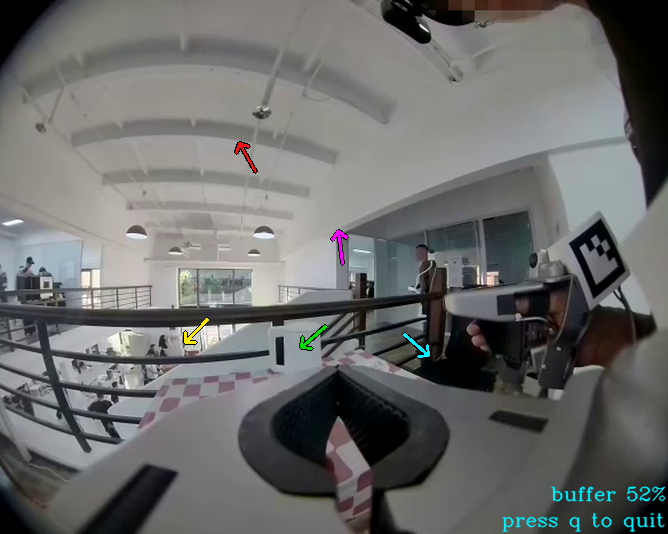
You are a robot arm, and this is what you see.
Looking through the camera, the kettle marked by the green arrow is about 1.8 feet away.
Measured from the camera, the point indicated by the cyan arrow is 4.0 feet away.
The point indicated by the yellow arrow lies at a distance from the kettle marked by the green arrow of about 27.6 feet.
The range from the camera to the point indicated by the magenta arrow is 11.5 feet.
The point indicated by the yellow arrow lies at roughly 18.2 feet from the camera.
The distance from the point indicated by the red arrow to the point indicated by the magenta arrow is 8.6 feet.
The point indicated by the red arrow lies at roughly 8.9 feet from the camera.
